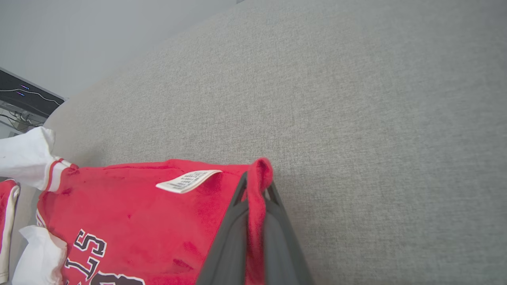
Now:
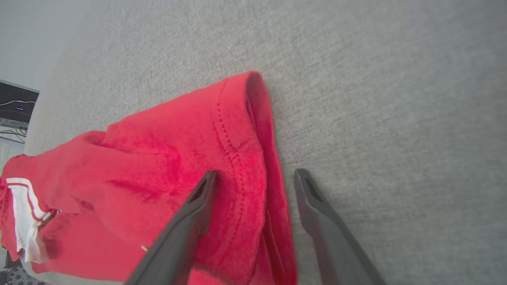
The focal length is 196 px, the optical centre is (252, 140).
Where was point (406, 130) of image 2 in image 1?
out of view
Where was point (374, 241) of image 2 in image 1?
out of view
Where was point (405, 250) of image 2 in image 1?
out of view
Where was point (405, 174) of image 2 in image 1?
out of view
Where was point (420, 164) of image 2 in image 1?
out of view
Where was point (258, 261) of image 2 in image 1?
out of view
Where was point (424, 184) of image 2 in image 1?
out of view
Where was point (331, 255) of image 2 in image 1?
on the gripper
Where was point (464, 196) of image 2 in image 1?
out of view
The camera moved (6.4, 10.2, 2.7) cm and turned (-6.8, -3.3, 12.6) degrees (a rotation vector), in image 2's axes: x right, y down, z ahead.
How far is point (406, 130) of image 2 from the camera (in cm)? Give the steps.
Same point in image 1: out of view, so can't triangulate
Depth ≈ 6.5 cm
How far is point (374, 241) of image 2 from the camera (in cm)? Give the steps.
Same point in image 1: out of view, so can't triangulate
Depth ≈ 6.8 cm
